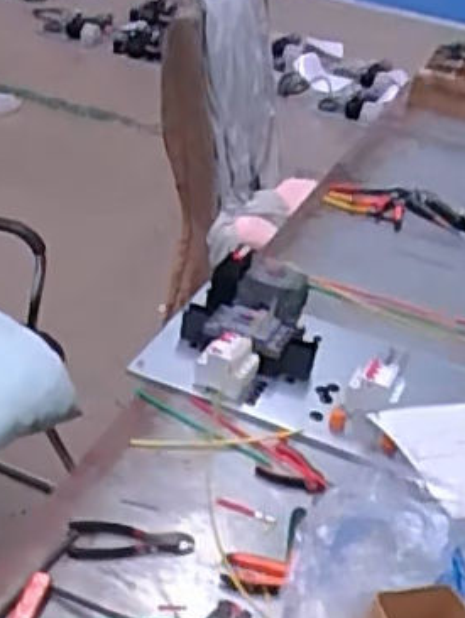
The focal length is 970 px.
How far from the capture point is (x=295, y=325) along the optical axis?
1.578 meters

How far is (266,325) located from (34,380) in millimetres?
439

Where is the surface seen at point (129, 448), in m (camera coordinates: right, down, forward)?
(-0.146, 0.197, 1.348)

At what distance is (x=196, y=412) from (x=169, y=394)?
53mm

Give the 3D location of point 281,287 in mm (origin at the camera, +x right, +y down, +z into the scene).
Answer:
(78, -33, 1575)

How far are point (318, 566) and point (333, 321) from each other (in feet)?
2.085

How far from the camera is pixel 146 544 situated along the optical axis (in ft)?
3.924

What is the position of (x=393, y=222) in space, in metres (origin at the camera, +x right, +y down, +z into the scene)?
(0.335, -0.181, 2.065)

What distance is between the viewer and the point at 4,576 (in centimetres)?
112.8

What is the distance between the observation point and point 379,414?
142.0 cm

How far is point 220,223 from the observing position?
2.231 metres

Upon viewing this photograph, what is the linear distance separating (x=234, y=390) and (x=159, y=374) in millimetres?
120

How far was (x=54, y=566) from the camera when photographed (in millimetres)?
1150

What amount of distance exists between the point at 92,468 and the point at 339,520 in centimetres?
35.0

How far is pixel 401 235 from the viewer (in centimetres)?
204.2

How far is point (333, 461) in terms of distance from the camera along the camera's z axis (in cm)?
137.8

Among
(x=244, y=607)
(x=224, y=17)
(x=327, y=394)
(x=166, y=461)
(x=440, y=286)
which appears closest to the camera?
(x=244, y=607)

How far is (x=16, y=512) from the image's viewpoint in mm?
1886

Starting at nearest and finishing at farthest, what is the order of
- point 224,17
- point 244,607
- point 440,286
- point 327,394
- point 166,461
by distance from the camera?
point 244,607, point 166,461, point 327,394, point 440,286, point 224,17

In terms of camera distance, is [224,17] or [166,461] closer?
[166,461]

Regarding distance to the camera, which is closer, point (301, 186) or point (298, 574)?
point (298, 574)

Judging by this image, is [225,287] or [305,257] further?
[305,257]

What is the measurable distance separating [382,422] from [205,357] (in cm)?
27.8
